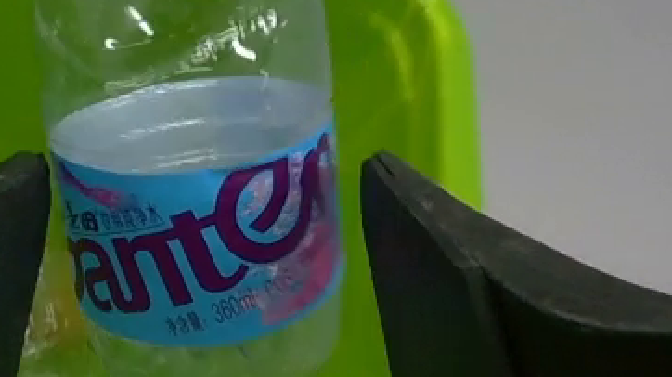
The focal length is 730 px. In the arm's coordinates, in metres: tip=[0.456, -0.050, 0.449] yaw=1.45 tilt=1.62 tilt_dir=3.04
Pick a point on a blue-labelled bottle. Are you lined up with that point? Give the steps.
Blue-labelled bottle: pixel (180, 21)
Where the gripper would land if lowered vertically: (204, 162)
Offset right in the picture ≈ -0.014 m
Offset up in the picture ≈ 0.013 m
Picture right, in the arm's axes = (cos(yaw), sin(yaw)) = (cos(1.45), sin(1.45)) = (0.121, 0.993)
Picture up, in the arm's axes = (-sin(yaw), cos(yaw)) = (-0.993, 0.121)
Move = offset right · picture right + offset up · picture up = -0.014 · (0.121, 0.993) + 0.013 · (-0.993, 0.121) = (-0.015, -0.012) m
New position = tip + move = (0.456, -0.050) + (-0.015, -0.012) = (0.441, -0.062) m
Length of the move = √((-0.015)² + (-0.012)²) = 0.019 m
Lined up (within 0.02 m)? 0.019 < 0.02, so yes
